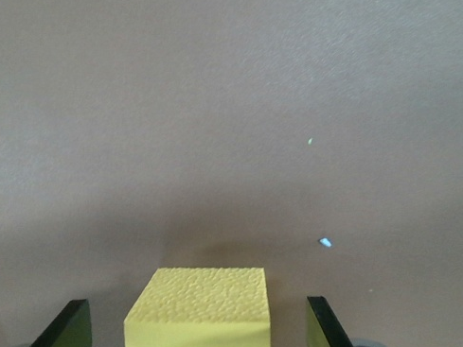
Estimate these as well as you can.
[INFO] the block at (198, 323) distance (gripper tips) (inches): 0.7
